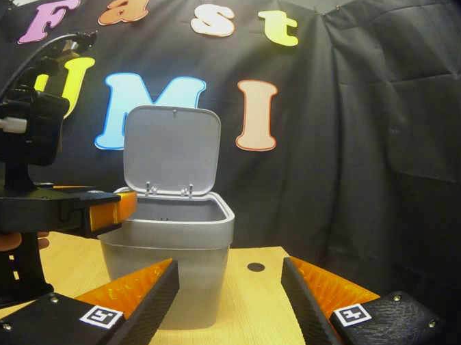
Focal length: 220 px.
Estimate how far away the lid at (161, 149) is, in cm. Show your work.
Physical size ≈ 19.9 cm
Edge pixels: (123, 147), (218, 153)
Size in the image = √((218 - 123)² + (153 - 147)²) = 95 px
Distance = focal length × physical size / size in the image = 220 × 19.9 / 95 = 46.1 cm
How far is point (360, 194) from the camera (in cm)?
74.1
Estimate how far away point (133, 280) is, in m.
0.10
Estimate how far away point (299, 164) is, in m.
0.83
